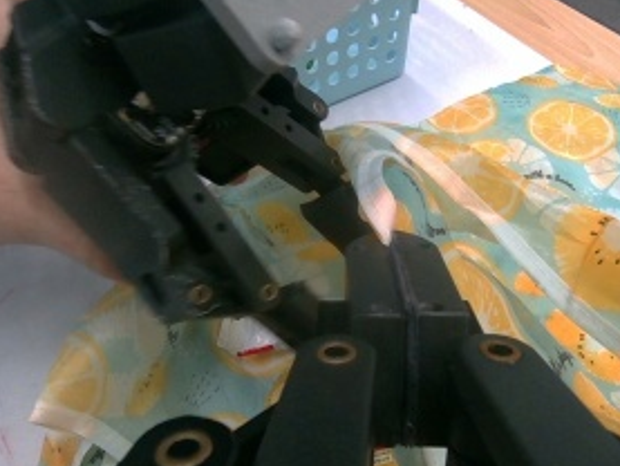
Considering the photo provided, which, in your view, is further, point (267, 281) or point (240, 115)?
point (240, 115)

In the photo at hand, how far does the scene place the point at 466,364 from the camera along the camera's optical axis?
6.8 cm

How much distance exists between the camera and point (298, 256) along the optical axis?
23.3cm

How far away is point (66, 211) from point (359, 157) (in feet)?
0.302

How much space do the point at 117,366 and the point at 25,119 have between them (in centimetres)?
11.8

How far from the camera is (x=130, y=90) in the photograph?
12.8cm

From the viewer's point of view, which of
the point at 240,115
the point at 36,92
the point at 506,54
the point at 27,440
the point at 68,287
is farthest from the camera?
the point at 506,54

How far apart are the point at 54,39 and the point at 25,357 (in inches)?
7.35

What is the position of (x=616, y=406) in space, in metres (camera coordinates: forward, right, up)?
(0.196, 0.131, -0.074)

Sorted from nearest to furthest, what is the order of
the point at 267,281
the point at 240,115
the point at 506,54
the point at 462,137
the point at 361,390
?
the point at 361,390 < the point at 267,281 < the point at 240,115 < the point at 462,137 < the point at 506,54

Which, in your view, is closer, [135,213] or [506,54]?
[135,213]

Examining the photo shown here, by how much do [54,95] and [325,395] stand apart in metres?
0.096

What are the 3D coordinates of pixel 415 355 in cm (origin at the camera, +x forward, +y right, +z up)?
(7.8, 1.7, -2.0)

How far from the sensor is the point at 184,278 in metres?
0.132

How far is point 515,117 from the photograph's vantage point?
303 mm

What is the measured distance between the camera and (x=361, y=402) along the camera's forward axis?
60mm

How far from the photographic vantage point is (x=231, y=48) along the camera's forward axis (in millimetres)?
110

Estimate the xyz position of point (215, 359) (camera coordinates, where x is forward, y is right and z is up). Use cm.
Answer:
(23.1, -4.4, -6.0)

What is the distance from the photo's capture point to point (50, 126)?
0.380ft

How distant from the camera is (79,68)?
0.118 m

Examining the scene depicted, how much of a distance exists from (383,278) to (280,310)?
0.058 metres

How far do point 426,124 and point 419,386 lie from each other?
259 mm

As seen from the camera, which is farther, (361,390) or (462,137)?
(462,137)
